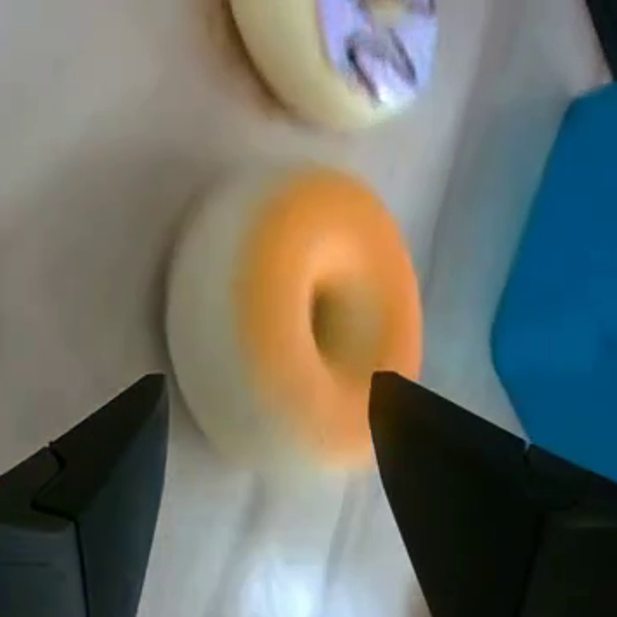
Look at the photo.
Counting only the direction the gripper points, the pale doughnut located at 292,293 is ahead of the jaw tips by 2.5 centimeters.
